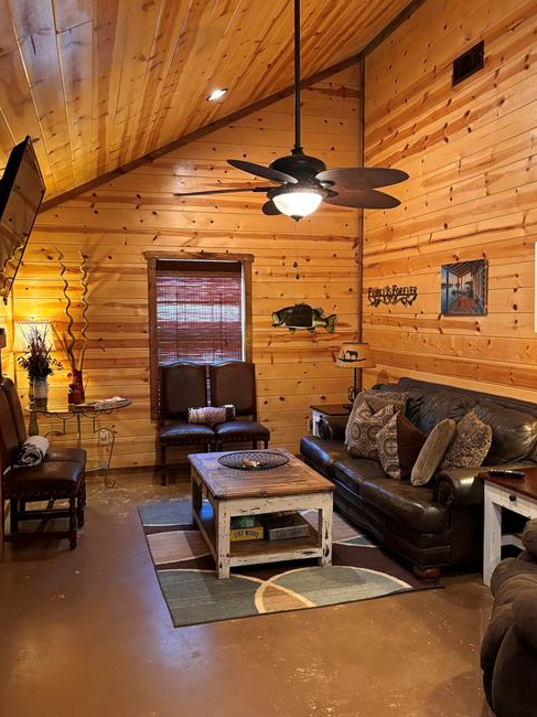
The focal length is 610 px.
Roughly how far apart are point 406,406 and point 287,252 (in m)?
2.27

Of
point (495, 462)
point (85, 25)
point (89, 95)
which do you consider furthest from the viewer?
point (495, 462)

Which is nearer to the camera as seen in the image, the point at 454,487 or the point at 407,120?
the point at 454,487

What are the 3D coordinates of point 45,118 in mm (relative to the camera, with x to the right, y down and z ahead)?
(-1084, -1168, 2998)

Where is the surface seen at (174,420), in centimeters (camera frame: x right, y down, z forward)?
(-89, 60, 584)

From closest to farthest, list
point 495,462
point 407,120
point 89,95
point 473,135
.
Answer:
point 89,95, point 495,462, point 473,135, point 407,120

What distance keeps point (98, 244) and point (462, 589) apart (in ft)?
14.0

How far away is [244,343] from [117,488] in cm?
187

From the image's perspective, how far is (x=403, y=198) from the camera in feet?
17.7

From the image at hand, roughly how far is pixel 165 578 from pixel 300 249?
3.73 metres

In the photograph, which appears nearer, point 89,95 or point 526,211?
point 89,95

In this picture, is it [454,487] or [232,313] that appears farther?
[232,313]

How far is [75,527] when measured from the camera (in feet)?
13.0

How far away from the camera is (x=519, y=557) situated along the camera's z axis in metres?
2.62

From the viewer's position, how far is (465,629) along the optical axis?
288 centimetres

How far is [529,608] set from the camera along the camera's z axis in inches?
76.4

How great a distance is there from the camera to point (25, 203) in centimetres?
320

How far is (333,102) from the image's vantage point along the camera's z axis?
6190mm

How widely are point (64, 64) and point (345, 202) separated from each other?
1660mm

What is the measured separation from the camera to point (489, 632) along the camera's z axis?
216cm

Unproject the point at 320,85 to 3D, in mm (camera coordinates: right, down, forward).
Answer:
(522, -2745, 6158)

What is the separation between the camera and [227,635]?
2845 millimetres

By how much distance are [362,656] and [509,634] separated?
825 mm
